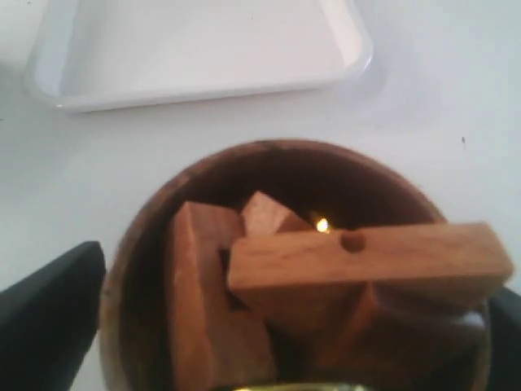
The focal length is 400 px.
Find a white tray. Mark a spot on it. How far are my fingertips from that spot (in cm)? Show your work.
Where the fingertips would meet: pixel (264, 290), depth ≈ 12.0 cm
White tray: pixel (103, 54), depth ≈ 22.7 cm
Ahead = object depth − fingertip depth = 22.7 − 12.0 = 10.7 cm
Right of the fingertips ≈ -8.9 cm
Down from the fingertips ≈ -10.2 cm
Distance = √(ahead² + right² + down²) = √(10.7² + (-8.9)² + (-10.2)²) = 17.3 cm
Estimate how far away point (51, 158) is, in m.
0.183
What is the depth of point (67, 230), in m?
0.160
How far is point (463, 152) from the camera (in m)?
0.183
